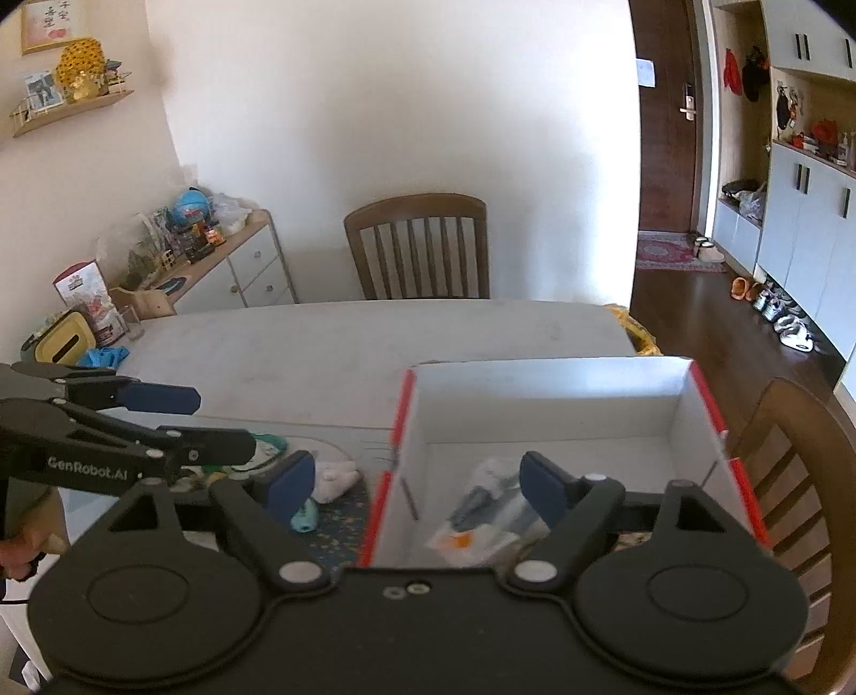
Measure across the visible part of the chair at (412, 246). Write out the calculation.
Physical size ≈ 44.0 cm
Edge pixels: (348, 247), (487, 245)
Apparent size = √((487 - 348)² + (247 - 245)²) = 139 px
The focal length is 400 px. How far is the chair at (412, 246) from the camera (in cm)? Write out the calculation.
Depth = focal length × physical size / apparent size = 400 × 44.0 / 139 = 126.6 cm
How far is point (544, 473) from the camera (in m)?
0.114
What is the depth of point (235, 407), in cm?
54.3
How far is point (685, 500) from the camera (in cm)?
7.4
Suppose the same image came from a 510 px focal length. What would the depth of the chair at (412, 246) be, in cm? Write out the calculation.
Depth = focal length × physical size / apparent size = 510 × 44.0 / 139 = 161.4 cm
